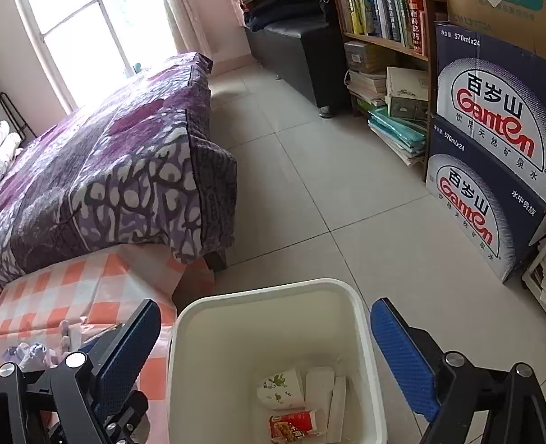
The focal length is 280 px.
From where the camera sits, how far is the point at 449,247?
1.905 feet

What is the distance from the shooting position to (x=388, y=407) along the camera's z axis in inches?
15.51

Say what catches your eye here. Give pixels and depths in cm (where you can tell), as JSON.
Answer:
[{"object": "red wrapper", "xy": [292, 427], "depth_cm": 36.8}, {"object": "bookshelf", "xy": [380, 1], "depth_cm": 58.9}, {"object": "paper cup", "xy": [280, 389], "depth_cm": 43.2}, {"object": "bin", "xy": [356, 369]}, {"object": "purple bed", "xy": [86, 177], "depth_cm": 49.8}]

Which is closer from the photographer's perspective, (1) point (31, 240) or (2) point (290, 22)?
(1) point (31, 240)

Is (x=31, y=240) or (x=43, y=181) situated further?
(x=43, y=181)

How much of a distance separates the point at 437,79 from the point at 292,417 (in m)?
0.753

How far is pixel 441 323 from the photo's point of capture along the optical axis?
470 millimetres

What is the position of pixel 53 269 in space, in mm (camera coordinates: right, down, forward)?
(-479, 101, 461)

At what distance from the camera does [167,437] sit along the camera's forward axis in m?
0.216

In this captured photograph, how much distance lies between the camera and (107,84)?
204.3cm

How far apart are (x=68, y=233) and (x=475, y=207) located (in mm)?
904

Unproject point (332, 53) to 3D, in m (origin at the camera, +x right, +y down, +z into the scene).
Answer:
(0.228, -0.634, 0.892)

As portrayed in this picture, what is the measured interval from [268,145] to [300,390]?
89.1cm

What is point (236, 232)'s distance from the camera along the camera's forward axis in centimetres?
78.8

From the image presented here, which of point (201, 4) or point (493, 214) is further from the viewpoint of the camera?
point (201, 4)

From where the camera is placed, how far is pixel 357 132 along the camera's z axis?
99.9cm

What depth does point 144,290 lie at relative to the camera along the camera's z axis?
0.402 metres

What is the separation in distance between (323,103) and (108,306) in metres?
1.033
